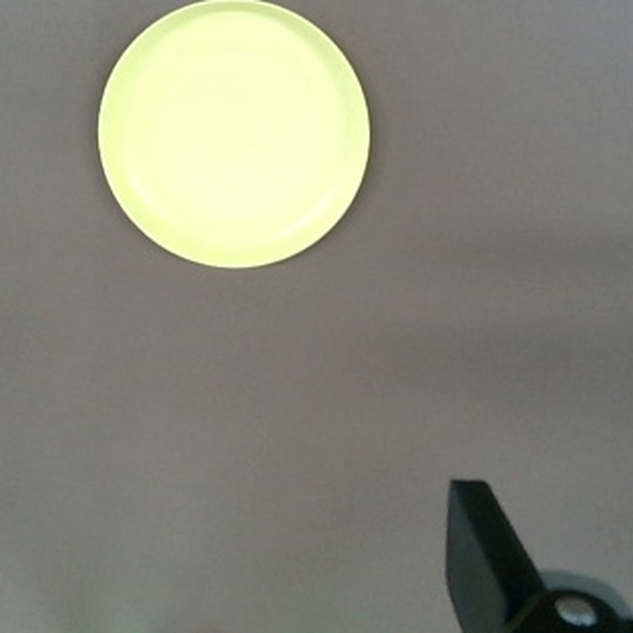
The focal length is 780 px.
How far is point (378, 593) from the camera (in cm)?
63.6
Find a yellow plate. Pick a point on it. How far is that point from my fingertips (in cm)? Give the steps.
Where the fingertips would meet: at (227, 499), depth ~ 16.4 cm
Yellow plate: at (234, 133), depth ~ 54.7 cm
Forward = object depth - fingertip depth = 54.7 - 16.4 = 38.3 cm
Right of the fingertips ~ -2.0 cm
Down from the fingertips ~ -11.8 cm
Total distance = sqrt(forward**2 + right**2 + down**2) = sqrt(38.3**2 + (-2.0)**2 + (-11.8)**2) = 40.1 cm
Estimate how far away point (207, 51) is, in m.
0.532
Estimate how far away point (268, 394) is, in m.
0.596
